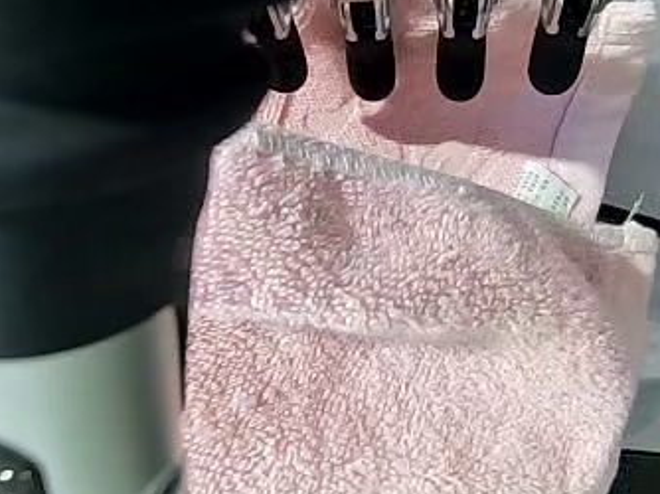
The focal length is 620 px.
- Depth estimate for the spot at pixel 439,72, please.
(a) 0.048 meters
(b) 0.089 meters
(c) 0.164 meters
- (c)
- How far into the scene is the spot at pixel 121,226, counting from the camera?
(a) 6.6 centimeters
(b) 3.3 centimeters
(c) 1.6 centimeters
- (a)
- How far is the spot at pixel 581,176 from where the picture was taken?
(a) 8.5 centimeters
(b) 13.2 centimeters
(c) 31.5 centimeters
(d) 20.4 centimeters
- (d)
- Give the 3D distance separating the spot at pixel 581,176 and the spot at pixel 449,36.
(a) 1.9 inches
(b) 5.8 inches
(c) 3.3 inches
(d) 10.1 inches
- (c)
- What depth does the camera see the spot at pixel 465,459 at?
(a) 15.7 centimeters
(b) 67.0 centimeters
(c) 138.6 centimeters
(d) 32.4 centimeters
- (a)
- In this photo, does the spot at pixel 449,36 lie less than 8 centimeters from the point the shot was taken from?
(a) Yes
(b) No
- (b)
